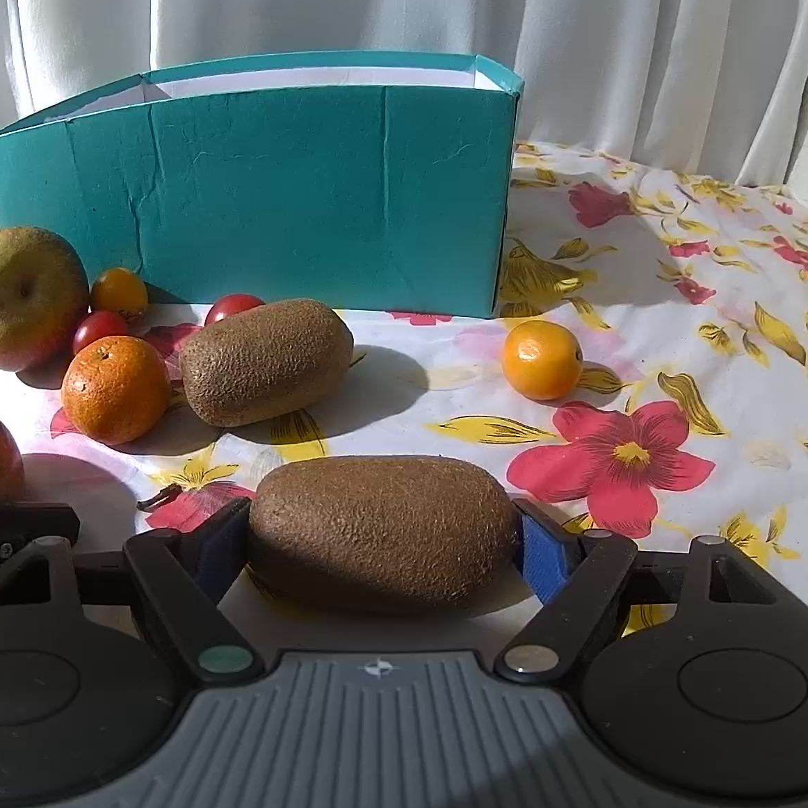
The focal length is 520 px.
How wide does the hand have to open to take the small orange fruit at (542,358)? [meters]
Approximately 0.034 m
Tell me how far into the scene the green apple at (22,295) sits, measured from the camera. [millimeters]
Approximately 193 mm
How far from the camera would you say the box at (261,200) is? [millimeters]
Approximately 224 mm
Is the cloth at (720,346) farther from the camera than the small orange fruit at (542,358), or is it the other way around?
The cloth
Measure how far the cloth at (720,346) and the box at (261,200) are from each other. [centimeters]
Approximately 24.7 cm
